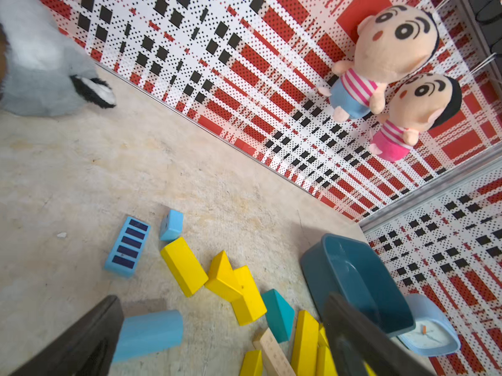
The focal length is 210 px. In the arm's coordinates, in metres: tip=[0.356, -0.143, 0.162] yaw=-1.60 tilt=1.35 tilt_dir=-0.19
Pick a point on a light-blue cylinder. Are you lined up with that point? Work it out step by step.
Light-blue cylinder: pixel (147, 333)
Spot straight below the gripper: (128, 360)
Offset right in the picture ≈ 0.009 m
Offset up in the picture ≈ 0.017 m
Picture right, in the arm's axes = (cos(yaw), sin(yaw)) = (cos(-1.60), sin(-1.60)) = (-0.029, -1.000)
Picture up, in the arm's axes = (-sin(yaw), cos(yaw)) = (1.000, -0.029)
Move = offset right · picture right + offset up · picture up = 0.009 · (-0.029, -1.000) + 0.017 · (1.000, -0.029) = (0.017, -0.009) m
Target = tip + move = (0.356, -0.143) + (0.017, -0.009) = (0.373, -0.152) m
Distance to move = √(0.017² + (-0.009)²) = 0.019 m
Lined up (within 0.02 m)? 0.019 < 0.02, so yes
